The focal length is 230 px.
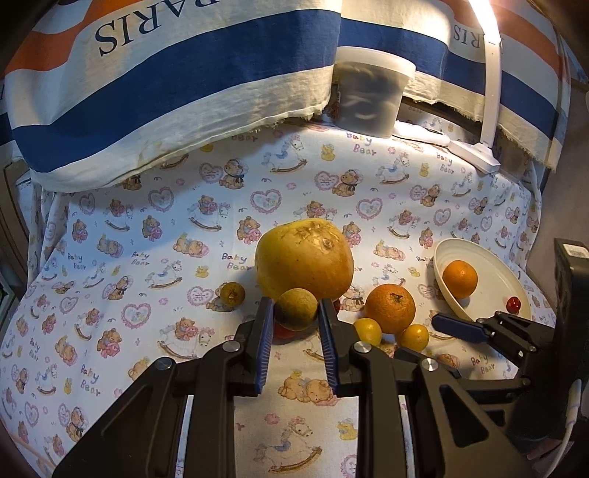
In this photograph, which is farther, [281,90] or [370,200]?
[370,200]

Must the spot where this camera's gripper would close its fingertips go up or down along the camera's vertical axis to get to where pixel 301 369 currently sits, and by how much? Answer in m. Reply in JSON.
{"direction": "down", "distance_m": 0.066}

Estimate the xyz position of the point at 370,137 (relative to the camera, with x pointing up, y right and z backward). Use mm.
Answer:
(124, 89, -226)

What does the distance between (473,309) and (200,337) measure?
312 millimetres

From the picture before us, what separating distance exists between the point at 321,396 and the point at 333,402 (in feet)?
0.035

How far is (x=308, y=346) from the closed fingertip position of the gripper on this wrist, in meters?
0.074

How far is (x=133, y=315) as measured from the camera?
0.179m

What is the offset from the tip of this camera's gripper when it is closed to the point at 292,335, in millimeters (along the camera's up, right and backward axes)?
(-42, -1, -52)

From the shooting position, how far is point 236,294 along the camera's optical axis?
197mm

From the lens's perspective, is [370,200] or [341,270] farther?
[370,200]

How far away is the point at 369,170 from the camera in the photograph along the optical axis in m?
0.240

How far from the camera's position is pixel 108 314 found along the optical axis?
0.564 feet

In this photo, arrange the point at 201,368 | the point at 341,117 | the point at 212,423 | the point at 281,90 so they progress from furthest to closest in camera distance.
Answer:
the point at 341,117
the point at 281,90
the point at 201,368
the point at 212,423

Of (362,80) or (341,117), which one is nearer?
(362,80)

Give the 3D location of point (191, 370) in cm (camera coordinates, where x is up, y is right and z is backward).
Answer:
(-4.6, -3.7, -6.8)

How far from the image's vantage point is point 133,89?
0.414 feet

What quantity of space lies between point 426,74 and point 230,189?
1.031 ft

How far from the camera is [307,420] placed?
0.424 feet

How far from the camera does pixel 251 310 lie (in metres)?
0.207

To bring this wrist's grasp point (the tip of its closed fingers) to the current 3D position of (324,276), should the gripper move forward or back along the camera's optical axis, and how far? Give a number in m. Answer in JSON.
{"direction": "forward", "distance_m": 0.031}

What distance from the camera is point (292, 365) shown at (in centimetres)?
16.6

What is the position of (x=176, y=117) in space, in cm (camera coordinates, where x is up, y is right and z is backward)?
(11.1, -10.1, -15.4)

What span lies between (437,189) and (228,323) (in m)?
0.307

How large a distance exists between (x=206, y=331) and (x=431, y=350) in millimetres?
217

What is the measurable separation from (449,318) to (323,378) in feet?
0.397

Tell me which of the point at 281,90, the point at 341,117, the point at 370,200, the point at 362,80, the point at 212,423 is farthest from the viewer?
the point at 370,200

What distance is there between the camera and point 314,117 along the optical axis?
0.820 feet
